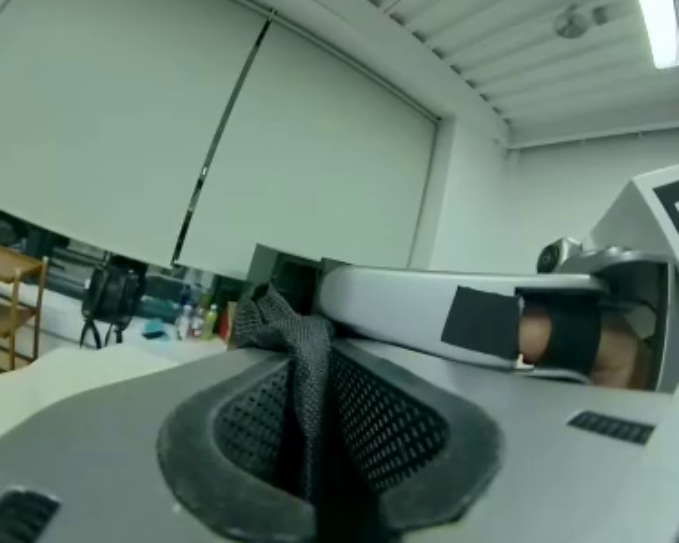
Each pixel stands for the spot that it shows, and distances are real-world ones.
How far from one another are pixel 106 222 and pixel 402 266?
6.552 ft

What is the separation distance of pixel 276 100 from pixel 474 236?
199.5 centimetres

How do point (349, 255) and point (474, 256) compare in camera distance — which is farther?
point (474, 256)

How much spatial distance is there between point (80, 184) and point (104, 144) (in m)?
0.239

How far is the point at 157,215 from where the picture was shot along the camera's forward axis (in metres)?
1.235

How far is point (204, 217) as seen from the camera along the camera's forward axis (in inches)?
53.70

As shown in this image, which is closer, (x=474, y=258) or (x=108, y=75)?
(x=108, y=75)

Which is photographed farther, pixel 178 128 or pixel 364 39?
pixel 364 39

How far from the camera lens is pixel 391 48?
1469 mm

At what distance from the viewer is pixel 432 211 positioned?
2113 mm

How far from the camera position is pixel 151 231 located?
1.239 meters

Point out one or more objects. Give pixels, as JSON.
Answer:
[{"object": "woven strap", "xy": [300, 358]}]

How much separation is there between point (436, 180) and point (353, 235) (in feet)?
2.917

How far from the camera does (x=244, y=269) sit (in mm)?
1546

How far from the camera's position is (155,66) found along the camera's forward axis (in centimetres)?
101.0

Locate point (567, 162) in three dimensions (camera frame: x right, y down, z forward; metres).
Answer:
(2.206, -0.907, 2.067)

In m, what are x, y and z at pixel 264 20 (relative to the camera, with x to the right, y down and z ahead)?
(-0.473, -1.561, 1.224)

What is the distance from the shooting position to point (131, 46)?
906 mm
